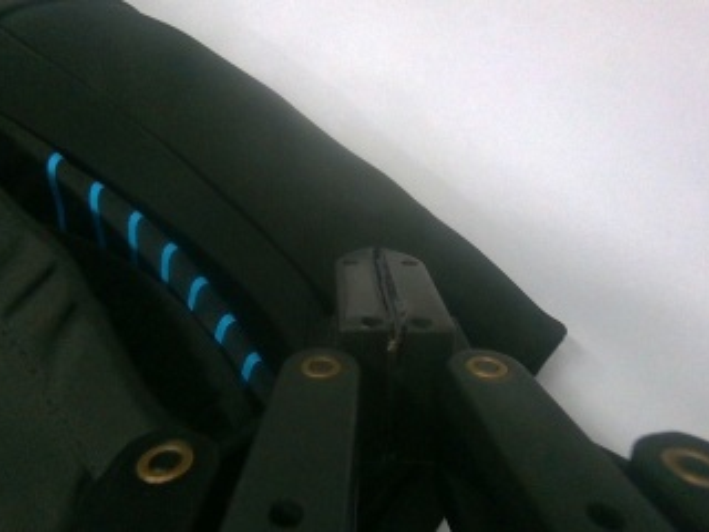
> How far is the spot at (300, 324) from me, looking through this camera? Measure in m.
0.107 m.
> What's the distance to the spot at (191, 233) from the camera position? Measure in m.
0.124 m.
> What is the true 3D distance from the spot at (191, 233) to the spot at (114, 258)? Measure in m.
0.028 m.
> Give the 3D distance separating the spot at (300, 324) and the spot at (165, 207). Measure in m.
0.055 m.
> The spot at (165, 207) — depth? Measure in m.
0.130 m.
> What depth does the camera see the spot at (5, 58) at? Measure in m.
0.164 m.
